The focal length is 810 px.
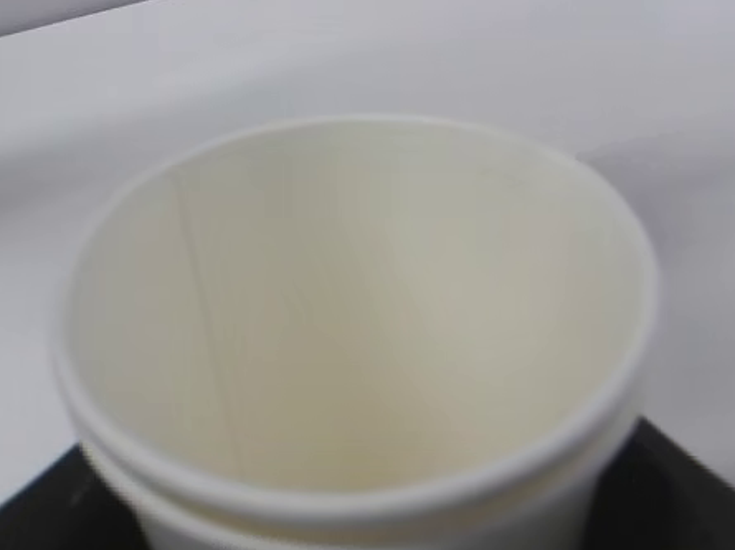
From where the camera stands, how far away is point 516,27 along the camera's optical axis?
19.86 inches

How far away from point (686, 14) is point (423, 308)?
42.5 centimetres

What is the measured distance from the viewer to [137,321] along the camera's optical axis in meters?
0.104

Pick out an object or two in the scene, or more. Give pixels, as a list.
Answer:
- cup [354,397]

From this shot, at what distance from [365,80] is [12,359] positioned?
0.257m

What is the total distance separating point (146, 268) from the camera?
0.105 metres

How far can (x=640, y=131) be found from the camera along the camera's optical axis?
1.235 ft

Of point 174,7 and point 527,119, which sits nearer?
point 527,119

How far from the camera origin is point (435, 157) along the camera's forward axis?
10.9 cm

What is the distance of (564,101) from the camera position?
1.352ft

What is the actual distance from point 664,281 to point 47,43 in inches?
20.95

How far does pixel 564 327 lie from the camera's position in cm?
10.4

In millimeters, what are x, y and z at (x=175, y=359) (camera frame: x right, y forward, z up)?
(-26, 110, -11)

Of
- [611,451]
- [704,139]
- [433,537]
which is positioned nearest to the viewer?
[433,537]

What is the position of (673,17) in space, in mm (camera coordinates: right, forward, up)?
(178, 473, 150)

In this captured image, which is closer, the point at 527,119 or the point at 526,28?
the point at 527,119

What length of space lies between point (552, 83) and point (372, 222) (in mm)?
344

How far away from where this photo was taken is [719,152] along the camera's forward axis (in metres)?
0.350
